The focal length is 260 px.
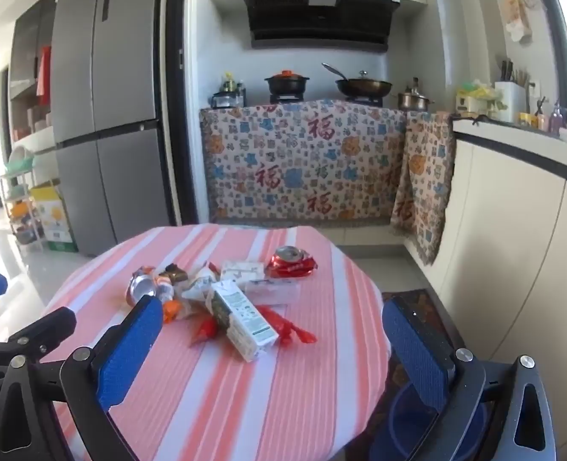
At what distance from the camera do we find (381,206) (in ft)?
4.06

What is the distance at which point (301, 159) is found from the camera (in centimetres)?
114.7

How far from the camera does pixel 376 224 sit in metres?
1.29

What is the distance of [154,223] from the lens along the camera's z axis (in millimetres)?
1259

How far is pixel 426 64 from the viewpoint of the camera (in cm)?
115.3

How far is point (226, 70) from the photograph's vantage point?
148.3 cm

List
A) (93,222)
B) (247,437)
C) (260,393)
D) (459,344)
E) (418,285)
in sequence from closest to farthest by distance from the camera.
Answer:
1. (247,437)
2. (260,393)
3. (459,344)
4. (418,285)
5. (93,222)

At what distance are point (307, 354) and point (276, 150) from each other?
96.1 cm

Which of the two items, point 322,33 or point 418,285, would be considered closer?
point 418,285

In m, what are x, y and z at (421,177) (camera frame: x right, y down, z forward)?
(0.593, -0.222, 0.989)

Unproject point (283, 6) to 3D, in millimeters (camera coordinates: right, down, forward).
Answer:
(20, -1315, 1123)

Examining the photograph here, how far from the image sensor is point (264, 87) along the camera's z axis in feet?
5.06

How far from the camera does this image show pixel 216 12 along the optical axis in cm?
115.0

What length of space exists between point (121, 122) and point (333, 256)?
1.19 metres

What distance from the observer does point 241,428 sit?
9.14 inches

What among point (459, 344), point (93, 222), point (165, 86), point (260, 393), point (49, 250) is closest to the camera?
point (260, 393)

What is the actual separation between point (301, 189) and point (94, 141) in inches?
44.81

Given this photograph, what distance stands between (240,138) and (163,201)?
1.639 ft

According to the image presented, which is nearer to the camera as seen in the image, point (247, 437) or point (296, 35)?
point (247, 437)

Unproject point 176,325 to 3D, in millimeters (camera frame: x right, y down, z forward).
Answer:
(-172, 156, 379)

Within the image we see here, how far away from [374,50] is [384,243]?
1277 mm

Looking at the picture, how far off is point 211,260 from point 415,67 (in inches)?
66.35

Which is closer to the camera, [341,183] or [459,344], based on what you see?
[459,344]
